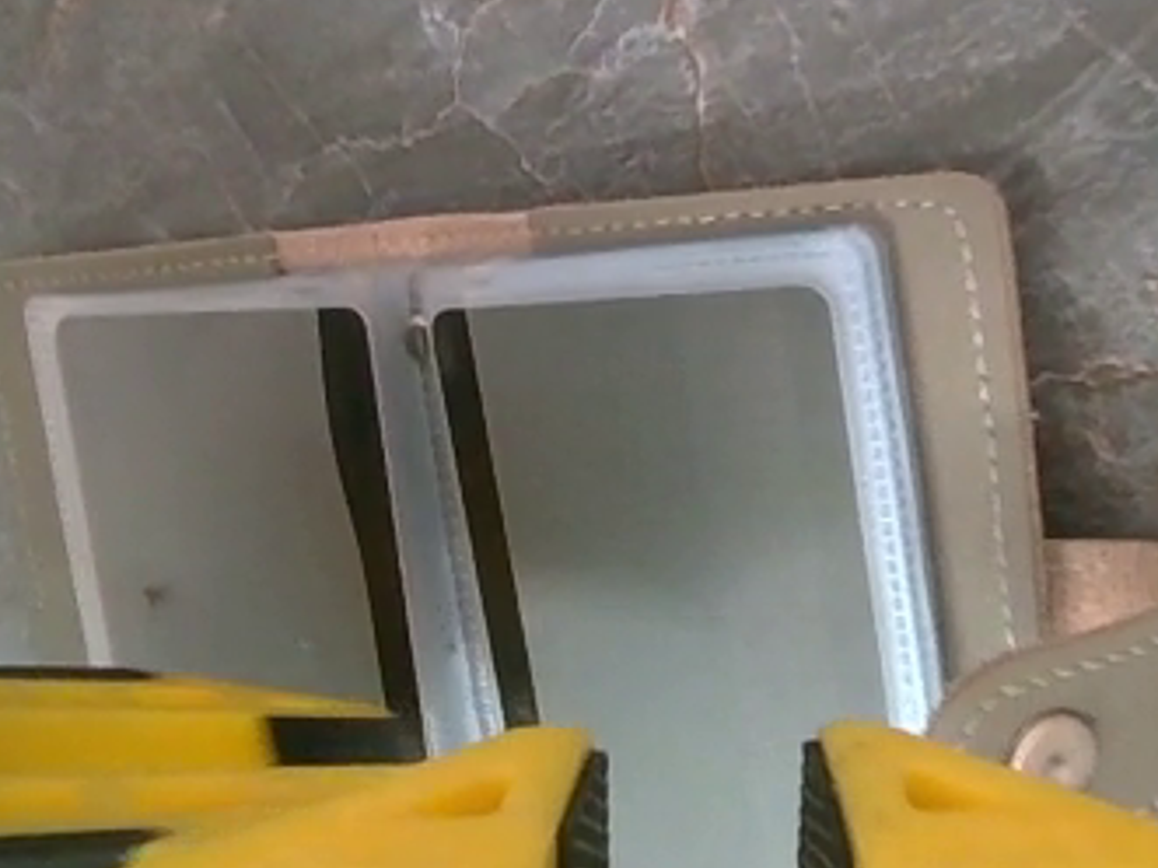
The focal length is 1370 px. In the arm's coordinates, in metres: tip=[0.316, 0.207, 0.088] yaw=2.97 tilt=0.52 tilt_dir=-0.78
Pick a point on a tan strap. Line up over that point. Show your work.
Tan strap: at (1117, 708)
Spot straight below the gripper: (933, 522)
Gap right in the picture ≈ 0.022 m
Gap up in the picture ≈ -0.009 m
Picture right, in the arm's axes = (cos(yaw), sin(yaw)) = (cos(2.97), sin(2.97)) = (-0.985, 0.171)
Picture up, in the arm's axes = (-sin(yaw), cos(yaw)) = (-0.171, -0.985)
Move = gap right * picture right + gap up * picture up = 0.022 * (-0.985, 0.171) + (-0.009) * (-0.171, -0.985) = (-0.020, 0.013) m
New position = tip + move = (0.316, 0.207) + (-0.020, 0.013) = (0.296, 0.220) m
Distance to move = sqrt((-0.020)^2 + 0.013^2) = 0.024 m
Already lined up (within 0.02 m)? 0.024 >= 0.02, so no
